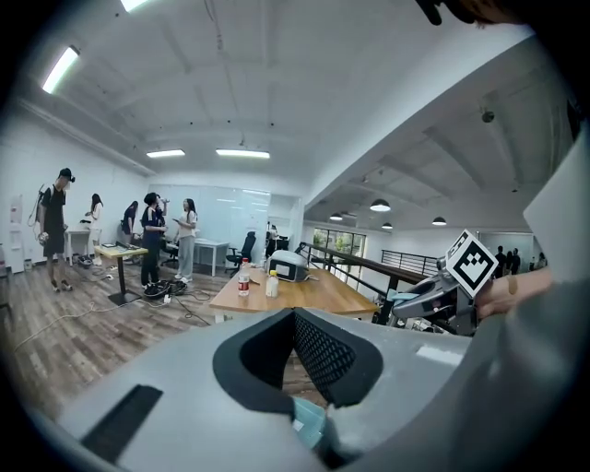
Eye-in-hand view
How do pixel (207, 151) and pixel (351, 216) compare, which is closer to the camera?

Pixel (207, 151), it seems.

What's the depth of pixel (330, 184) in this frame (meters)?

Depth: 2.38 metres.

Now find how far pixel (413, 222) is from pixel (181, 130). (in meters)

It comes to 9.62 metres.

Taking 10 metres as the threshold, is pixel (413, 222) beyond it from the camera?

no

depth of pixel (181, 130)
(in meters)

Estimated at 2.56 metres.

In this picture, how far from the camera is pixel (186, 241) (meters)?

Depth: 2.39 metres.

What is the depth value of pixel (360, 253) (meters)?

Close to 7.27 metres.

